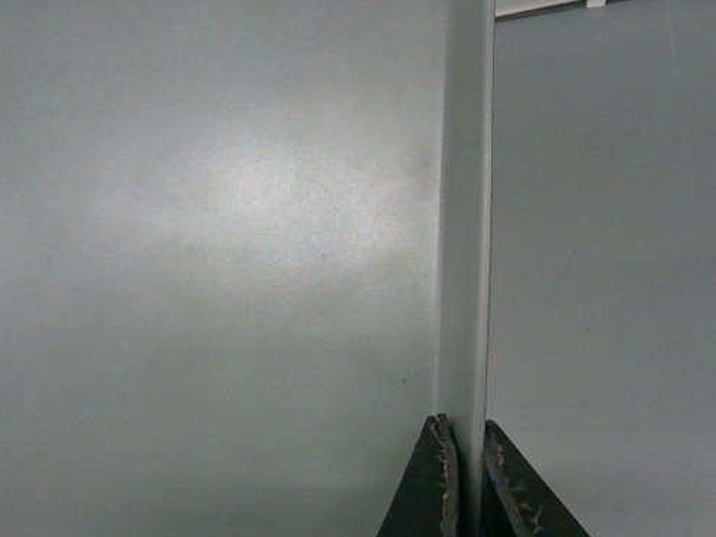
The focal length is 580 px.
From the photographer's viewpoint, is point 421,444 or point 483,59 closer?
point 421,444

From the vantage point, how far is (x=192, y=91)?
0.13 meters

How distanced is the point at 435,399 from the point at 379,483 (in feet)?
0.06

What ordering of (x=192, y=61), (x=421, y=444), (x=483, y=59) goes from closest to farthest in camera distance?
(x=421, y=444) → (x=483, y=59) → (x=192, y=61)

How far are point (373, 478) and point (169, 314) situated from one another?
0.05 metres

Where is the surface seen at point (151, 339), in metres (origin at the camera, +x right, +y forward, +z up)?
(-0.042, 0.122, -0.015)

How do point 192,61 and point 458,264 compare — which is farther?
point 192,61

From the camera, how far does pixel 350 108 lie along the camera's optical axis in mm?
122

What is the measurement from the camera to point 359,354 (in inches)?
4.37

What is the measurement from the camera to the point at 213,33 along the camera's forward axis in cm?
13.3

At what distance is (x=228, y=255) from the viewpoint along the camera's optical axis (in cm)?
12.1

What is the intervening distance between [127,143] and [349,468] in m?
0.09

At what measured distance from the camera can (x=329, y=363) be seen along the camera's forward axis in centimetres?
11.2

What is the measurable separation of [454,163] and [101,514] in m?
0.10

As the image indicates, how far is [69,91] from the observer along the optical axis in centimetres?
14.0

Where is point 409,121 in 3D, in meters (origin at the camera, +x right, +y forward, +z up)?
(0.011, 0.118, 0.029)

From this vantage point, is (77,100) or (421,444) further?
(77,100)

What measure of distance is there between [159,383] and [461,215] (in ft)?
0.23

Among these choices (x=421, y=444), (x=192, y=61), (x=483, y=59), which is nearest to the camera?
(x=421, y=444)

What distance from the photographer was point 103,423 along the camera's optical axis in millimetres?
122

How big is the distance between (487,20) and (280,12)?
0.05 m

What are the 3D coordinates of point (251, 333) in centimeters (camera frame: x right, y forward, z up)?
(-2.1, 11.8, -1.3)

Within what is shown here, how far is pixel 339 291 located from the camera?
11.5 cm
